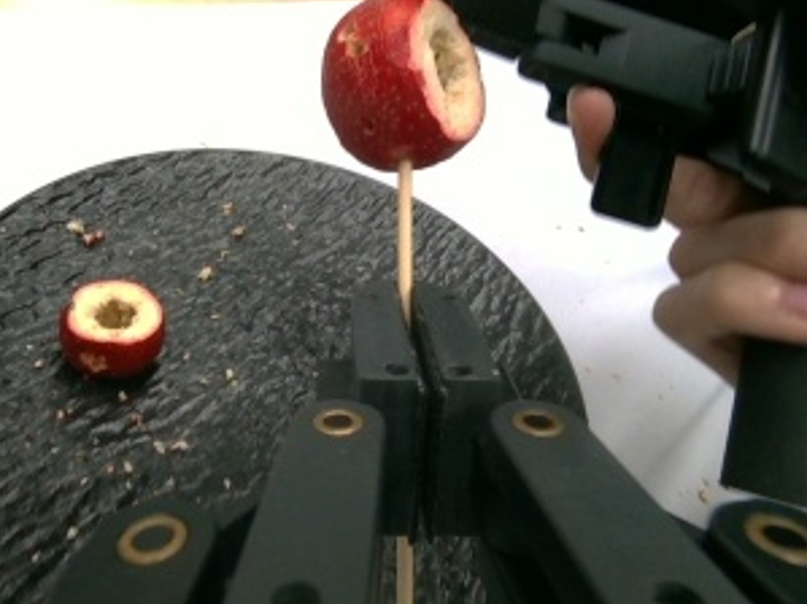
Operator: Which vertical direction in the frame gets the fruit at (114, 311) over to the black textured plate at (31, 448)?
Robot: Down.
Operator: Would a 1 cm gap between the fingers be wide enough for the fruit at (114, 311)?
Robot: No.
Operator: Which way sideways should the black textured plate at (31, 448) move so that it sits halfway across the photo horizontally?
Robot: Right.
